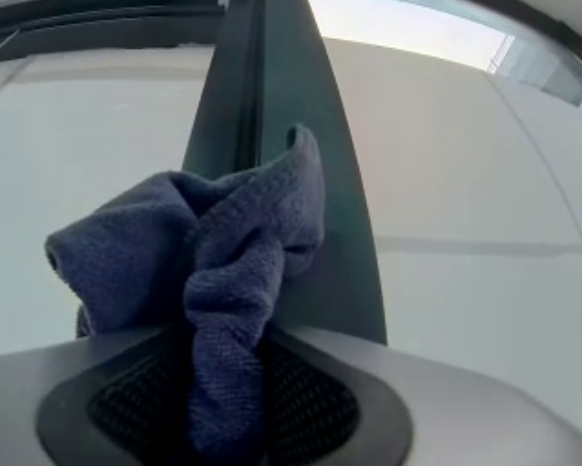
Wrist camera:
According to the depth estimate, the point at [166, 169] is 24.9 cm from the camera.
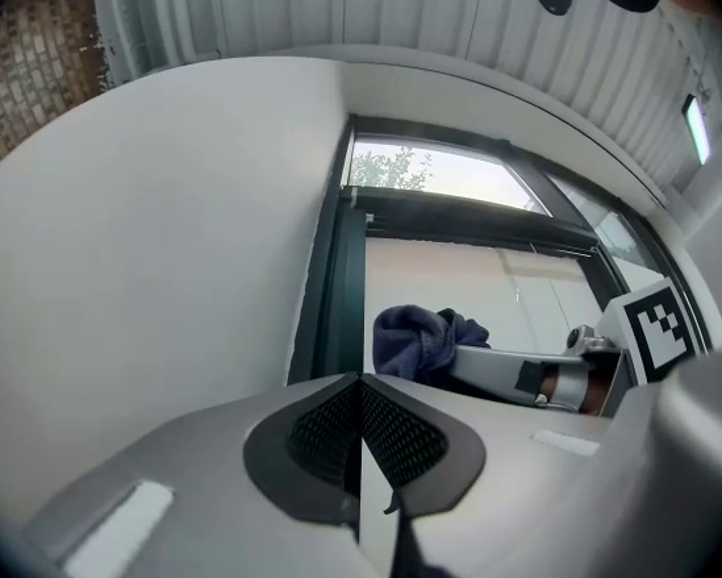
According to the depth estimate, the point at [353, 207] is 42.3 cm from the camera.
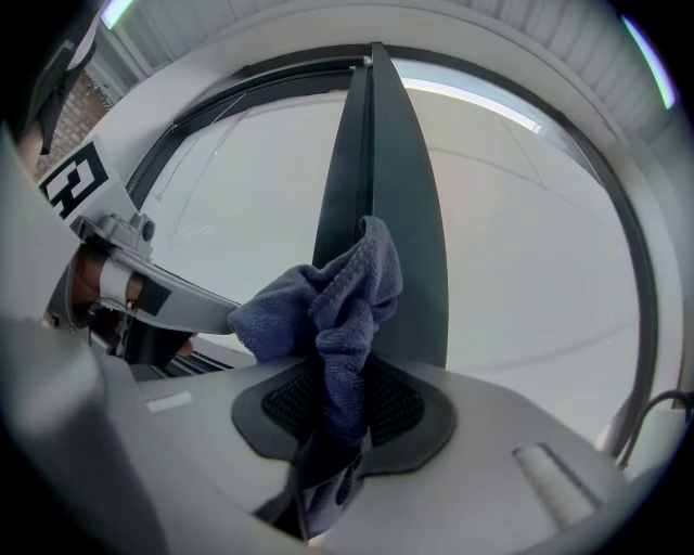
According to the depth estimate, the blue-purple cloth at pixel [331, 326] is 9.1 cm from the camera.
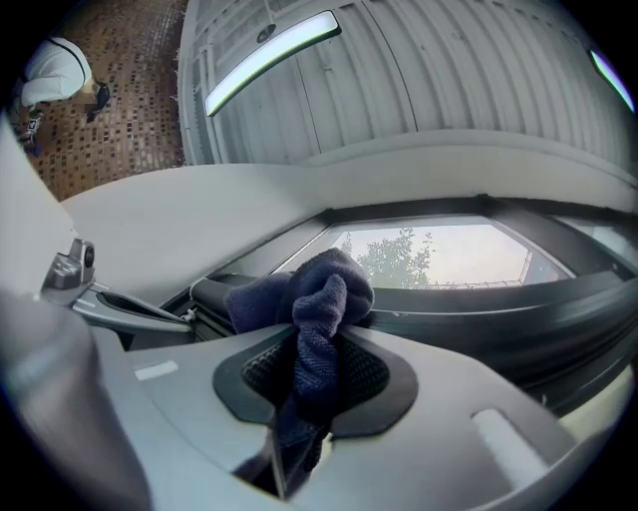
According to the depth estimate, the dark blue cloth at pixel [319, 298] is 9.0 cm from the camera.
